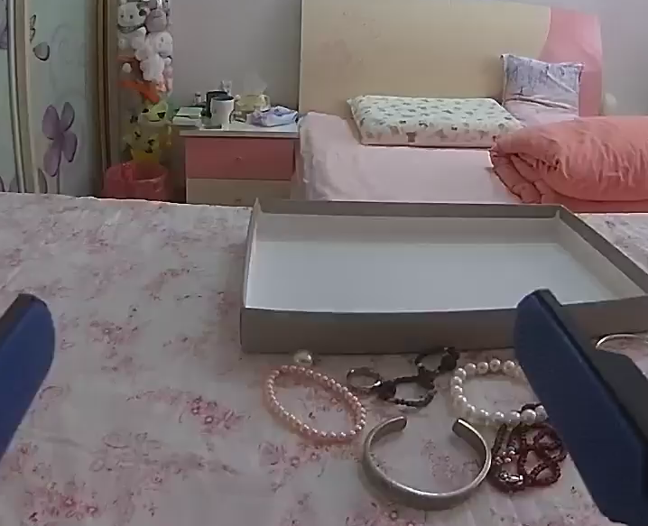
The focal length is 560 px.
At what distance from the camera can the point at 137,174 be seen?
215.2 centimetres

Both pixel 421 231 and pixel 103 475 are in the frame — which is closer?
pixel 103 475

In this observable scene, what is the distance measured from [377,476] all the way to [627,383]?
0.209 metres

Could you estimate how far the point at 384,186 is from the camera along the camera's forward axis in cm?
164.4

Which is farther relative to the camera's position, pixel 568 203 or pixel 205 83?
pixel 205 83

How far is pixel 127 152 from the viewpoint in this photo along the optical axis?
89.18 inches

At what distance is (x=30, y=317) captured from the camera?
0.097 meters

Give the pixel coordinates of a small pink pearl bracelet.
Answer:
[317, 403]

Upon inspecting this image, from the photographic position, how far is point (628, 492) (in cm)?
7.1

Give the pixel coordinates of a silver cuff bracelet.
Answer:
(427, 465)

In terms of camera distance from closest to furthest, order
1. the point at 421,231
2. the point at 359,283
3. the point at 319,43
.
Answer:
1. the point at 359,283
2. the point at 421,231
3. the point at 319,43

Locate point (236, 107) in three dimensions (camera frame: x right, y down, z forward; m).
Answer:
(-0.369, -0.647, 2.242)

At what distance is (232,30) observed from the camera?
7.432ft

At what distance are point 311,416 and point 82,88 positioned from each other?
6.893 ft

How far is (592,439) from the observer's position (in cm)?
8.3

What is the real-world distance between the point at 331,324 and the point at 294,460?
0.104 meters

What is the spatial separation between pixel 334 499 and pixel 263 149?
1977mm

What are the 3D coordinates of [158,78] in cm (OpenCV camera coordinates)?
(-69.0, -75.0, 213.8)

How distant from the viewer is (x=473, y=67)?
2.348m
